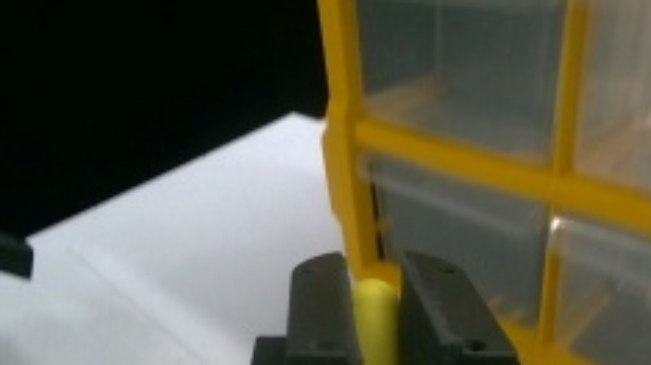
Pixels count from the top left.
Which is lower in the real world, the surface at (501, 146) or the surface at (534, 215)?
surface at (534, 215)

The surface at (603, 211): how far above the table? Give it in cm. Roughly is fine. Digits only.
11

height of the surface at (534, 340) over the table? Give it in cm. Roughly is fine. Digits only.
3

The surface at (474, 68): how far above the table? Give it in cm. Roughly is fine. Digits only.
16

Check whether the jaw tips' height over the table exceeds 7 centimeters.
Yes.

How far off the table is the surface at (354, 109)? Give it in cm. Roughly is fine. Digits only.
13

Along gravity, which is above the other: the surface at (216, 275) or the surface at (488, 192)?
surface at (488, 192)

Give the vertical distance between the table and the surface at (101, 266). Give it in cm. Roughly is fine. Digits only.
0

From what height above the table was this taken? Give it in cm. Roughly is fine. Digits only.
25

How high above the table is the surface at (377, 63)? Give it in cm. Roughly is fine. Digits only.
15

